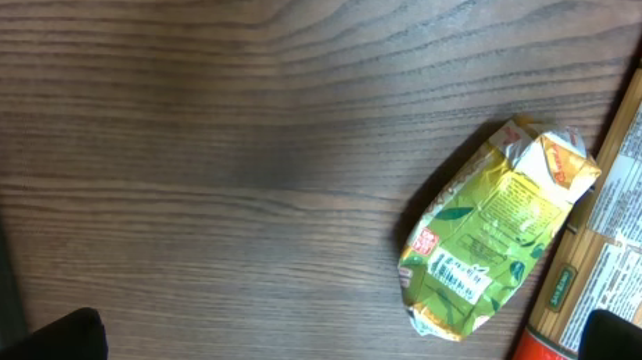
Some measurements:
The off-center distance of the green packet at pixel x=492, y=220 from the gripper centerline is 8.5 cm right.
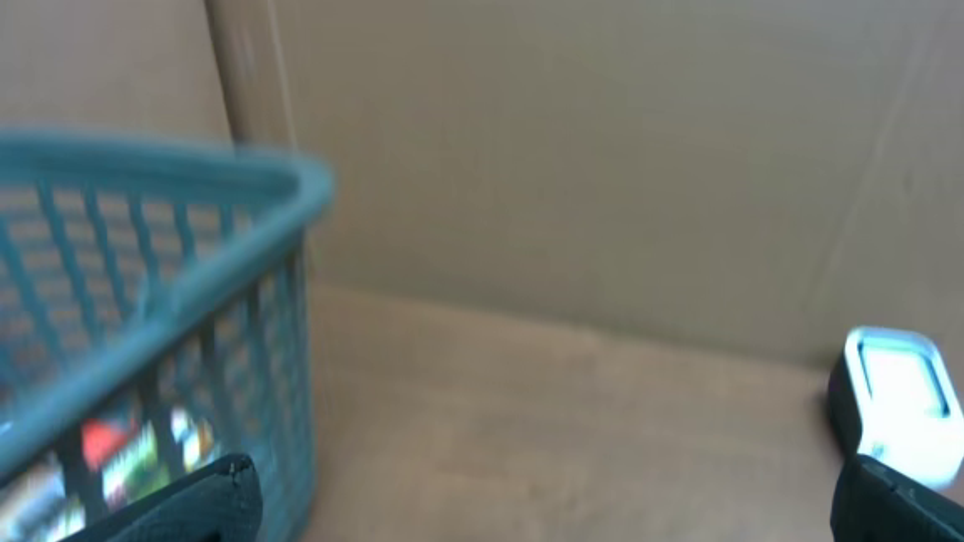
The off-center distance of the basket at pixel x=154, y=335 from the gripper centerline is 15.3 cm left.
